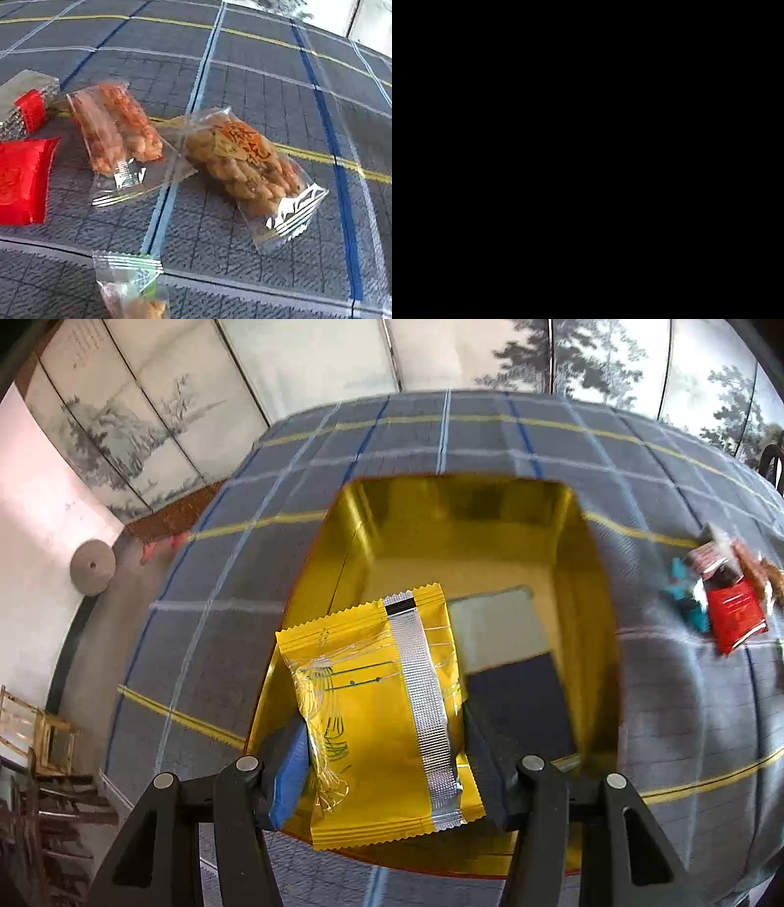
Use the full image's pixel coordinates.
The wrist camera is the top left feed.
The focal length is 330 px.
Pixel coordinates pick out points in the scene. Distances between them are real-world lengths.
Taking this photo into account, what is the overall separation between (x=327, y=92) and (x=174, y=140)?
183mm

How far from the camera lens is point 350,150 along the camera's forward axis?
234mm

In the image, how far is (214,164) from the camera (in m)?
0.18

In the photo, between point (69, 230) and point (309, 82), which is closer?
point (69, 230)

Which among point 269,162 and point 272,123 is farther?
point 272,123

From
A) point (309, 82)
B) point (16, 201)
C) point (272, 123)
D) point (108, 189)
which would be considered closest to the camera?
point (16, 201)

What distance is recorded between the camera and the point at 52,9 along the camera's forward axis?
1.365ft

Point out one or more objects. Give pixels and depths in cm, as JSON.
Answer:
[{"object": "silver-red packet", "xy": [13, 112], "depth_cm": 17.6}]

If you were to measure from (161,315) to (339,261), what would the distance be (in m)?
0.10

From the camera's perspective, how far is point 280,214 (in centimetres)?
15.8

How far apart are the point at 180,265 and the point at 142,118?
8.8 centimetres

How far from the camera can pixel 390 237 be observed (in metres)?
0.18

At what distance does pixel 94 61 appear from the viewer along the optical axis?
0.28m

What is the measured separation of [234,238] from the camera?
158 millimetres

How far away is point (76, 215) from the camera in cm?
15.5

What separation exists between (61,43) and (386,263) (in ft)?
1.11

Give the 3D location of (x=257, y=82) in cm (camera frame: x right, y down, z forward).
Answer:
(5.4, -7.0, 28.4)

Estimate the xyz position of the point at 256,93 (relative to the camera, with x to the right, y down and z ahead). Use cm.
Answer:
(5.0, -5.6, 26.9)
